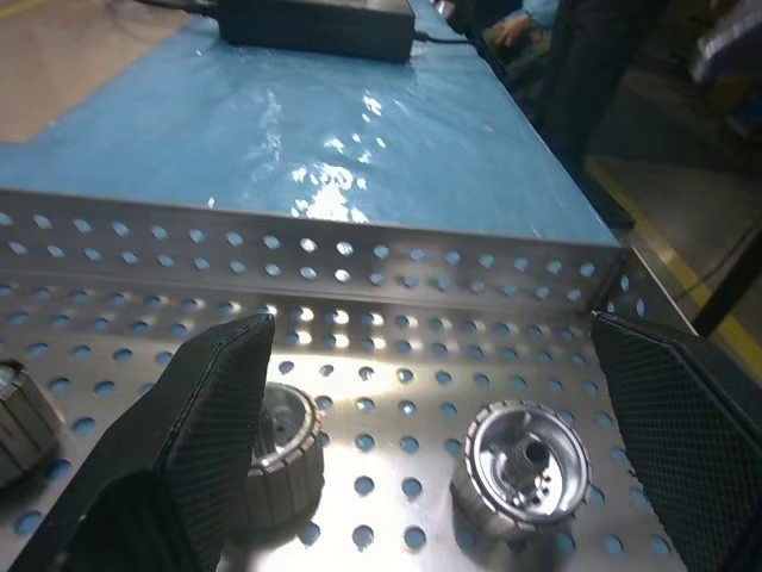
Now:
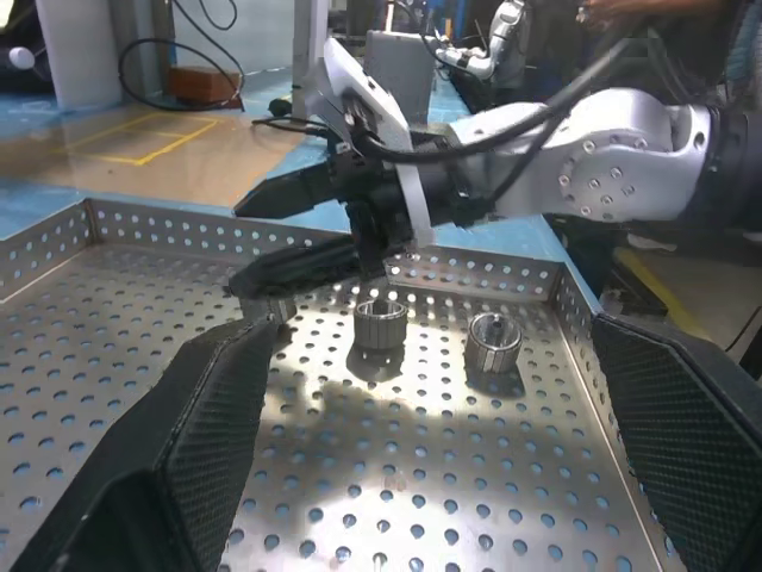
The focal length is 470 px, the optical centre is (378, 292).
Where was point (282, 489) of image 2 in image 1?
out of view
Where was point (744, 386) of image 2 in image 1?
on the gripper
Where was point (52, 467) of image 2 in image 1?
out of view
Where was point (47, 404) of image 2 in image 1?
out of view
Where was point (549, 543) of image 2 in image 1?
out of view
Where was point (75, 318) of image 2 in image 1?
out of view
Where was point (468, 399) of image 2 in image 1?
out of view
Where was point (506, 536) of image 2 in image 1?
out of view
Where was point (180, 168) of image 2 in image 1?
out of view
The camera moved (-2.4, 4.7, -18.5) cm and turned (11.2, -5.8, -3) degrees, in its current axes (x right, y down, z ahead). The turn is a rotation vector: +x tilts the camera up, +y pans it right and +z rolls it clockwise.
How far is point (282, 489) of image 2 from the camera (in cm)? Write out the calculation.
Match in image 1: out of view, so can't triangulate
Depth by eye: about 21.0 cm
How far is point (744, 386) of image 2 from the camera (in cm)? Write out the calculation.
Match in image 1: it moves with the camera, so can't triangulate
Depth by eye: about 6.6 cm
